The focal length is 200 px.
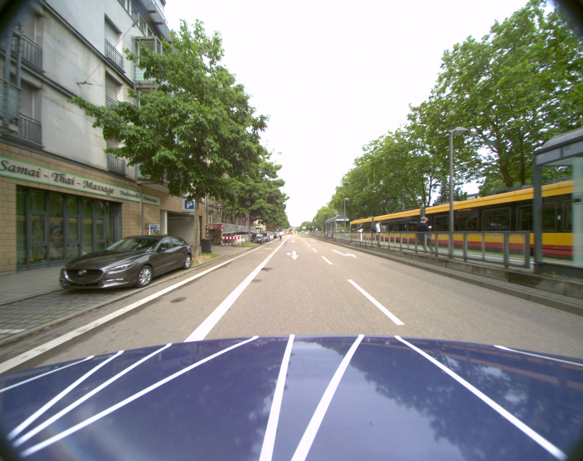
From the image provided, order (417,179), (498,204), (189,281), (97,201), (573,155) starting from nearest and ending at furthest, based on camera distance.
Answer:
(573,155) < (189,281) < (97,201) < (498,204) < (417,179)

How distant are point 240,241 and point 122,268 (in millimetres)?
18485

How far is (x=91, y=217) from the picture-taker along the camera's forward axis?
31.5 ft

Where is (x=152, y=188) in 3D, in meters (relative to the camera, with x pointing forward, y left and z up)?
(12.56, 8.57, 2.69)

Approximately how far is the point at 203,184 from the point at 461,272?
1098 centimetres

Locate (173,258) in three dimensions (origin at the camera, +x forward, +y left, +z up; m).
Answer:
(7.37, 4.31, -0.91)

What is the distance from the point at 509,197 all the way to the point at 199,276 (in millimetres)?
15369

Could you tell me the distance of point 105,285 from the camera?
4.96 meters

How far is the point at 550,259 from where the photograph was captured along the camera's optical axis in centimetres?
883

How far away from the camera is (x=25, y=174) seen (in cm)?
693

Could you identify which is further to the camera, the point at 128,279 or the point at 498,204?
the point at 498,204

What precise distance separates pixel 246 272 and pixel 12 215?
25.2ft

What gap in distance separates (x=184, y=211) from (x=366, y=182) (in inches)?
1472

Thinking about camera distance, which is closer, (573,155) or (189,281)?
(573,155)

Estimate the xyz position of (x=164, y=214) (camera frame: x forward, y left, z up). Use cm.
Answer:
(1481, 924, 129)

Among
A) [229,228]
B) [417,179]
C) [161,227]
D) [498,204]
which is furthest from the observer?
[417,179]

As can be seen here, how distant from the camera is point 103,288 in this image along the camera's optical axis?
4.96 metres

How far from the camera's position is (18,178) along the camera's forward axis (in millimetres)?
6740

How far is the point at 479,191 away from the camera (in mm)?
42661

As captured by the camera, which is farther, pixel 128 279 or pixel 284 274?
pixel 284 274

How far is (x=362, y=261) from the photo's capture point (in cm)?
1101

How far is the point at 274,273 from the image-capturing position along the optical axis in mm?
8276

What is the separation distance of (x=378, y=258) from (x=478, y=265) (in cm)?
546
